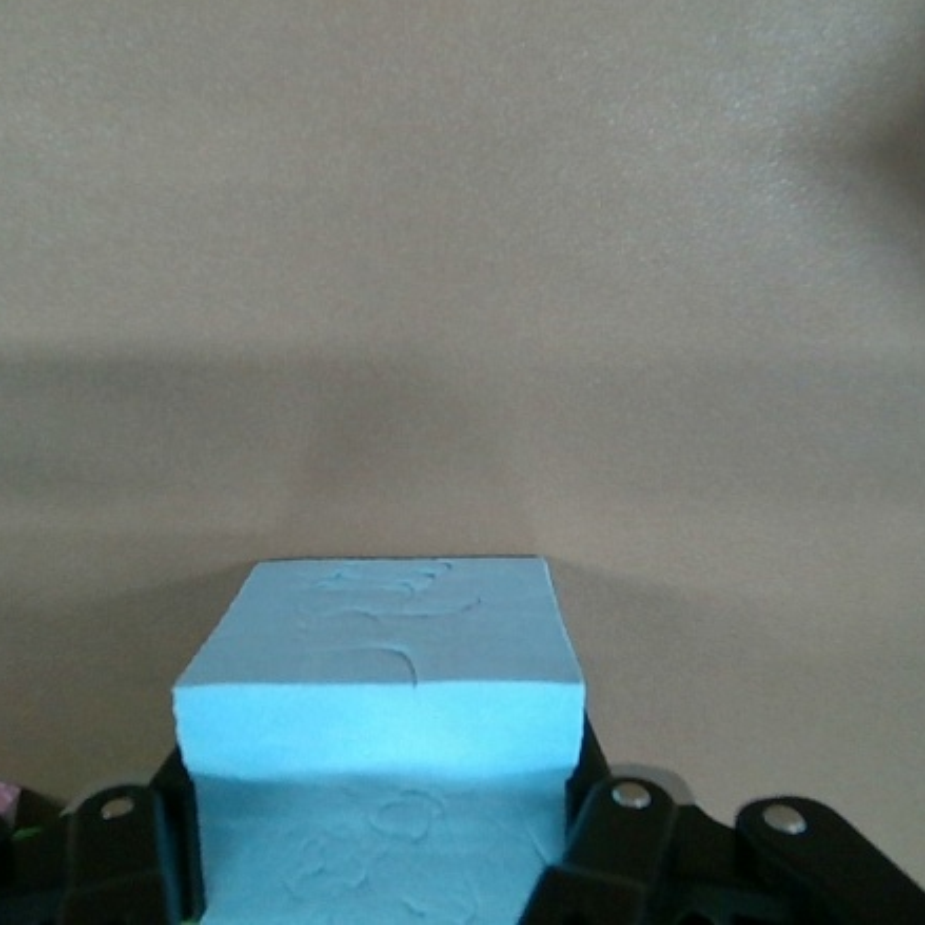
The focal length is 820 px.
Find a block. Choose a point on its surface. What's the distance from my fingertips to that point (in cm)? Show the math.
Where the fingertips would meet: pixel (395, 719), depth ≈ 16.4 cm
Block: pixel (382, 713), depth ≈ 11.4 cm
Forward = object depth - fingertip depth = 11.4 - 16.4 = -5.0 cm
Right of the fingertips ≈ 0.1 cm
Down from the fingertips ≈ -1.9 cm
Straight-line distance = sqrt(forward^2 + right^2 + down^2) = sqrt((-5.0)^2 + 0.1^2 + (-1.9)^2) = 5.3 cm
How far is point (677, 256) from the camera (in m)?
0.16
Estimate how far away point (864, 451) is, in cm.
17.2
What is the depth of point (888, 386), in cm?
16.9
